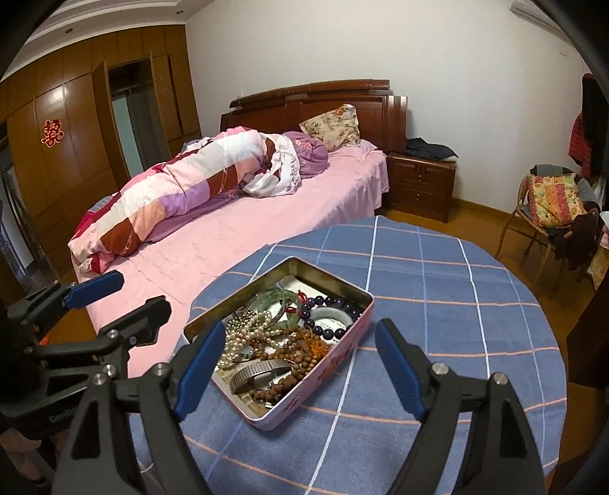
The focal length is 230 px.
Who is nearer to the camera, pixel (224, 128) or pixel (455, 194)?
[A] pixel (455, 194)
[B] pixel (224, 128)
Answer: [A] pixel (455, 194)
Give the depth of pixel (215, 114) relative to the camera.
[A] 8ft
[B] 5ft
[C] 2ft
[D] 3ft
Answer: [A] 8ft
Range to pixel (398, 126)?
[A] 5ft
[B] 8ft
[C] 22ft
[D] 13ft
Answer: [A] 5ft
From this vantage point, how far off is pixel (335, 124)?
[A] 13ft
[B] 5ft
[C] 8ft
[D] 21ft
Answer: [B] 5ft
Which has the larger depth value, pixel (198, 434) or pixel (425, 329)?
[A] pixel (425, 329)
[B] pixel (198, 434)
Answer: [A] pixel (425, 329)
